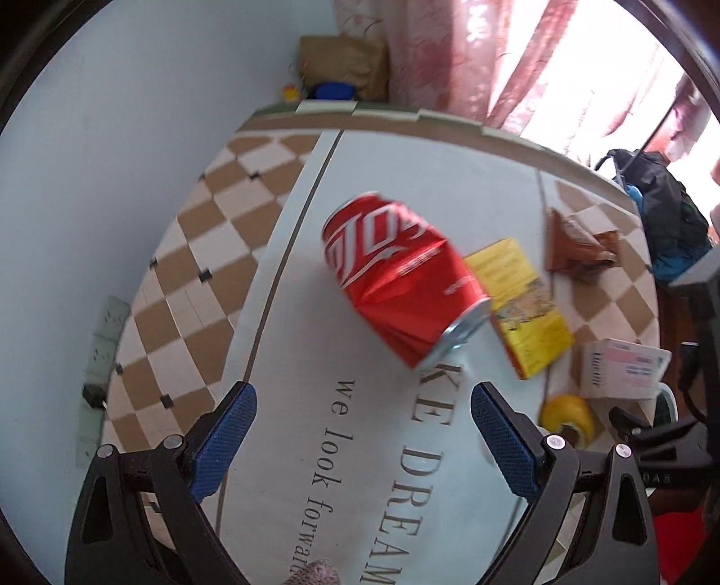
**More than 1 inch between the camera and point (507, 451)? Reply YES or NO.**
YES

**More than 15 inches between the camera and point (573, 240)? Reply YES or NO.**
NO

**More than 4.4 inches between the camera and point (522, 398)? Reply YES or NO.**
YES

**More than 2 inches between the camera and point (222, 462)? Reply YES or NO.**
YES

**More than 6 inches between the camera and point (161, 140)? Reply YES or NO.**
YES

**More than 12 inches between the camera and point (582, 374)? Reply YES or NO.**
NO

